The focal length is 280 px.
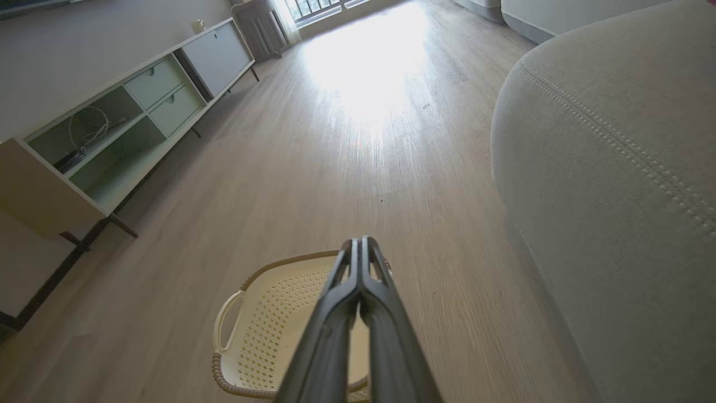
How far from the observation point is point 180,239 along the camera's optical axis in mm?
1032

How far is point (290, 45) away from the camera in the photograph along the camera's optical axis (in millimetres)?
3188

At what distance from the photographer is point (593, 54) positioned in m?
0.308

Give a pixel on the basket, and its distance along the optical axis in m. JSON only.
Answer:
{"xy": [268, 330], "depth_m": 0.538}

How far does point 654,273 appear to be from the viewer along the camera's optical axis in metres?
0.192

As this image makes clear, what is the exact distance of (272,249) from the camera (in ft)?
2.675

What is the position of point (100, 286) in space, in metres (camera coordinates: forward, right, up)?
(1.000, -0.953, -0.320)

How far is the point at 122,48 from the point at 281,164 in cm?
141.8

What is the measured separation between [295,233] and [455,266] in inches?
18.41

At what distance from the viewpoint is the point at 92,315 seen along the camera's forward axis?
89.3 centimetres

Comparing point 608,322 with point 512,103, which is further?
point 512,103

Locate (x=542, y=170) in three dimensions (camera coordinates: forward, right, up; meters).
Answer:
(0.334, 0.226, 0.036)

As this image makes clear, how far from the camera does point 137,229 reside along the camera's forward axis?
1231 mm

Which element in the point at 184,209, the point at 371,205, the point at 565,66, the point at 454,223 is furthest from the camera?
the point at 184,209

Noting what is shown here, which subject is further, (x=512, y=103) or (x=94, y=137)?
(x=94, y=137)

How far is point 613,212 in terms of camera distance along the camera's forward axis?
22.9 cm

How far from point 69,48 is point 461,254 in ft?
6.789

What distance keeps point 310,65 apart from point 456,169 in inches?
75.70
